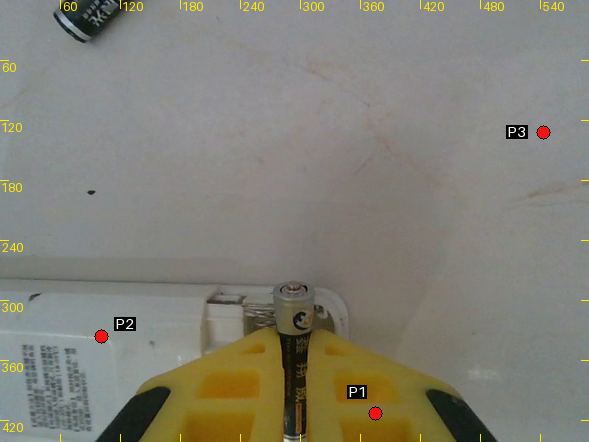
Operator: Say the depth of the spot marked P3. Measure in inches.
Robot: 3.2 inches
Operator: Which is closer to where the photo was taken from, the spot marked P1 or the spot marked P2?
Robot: the spot marked P1
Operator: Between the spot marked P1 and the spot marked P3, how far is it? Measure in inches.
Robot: 2.8 inches
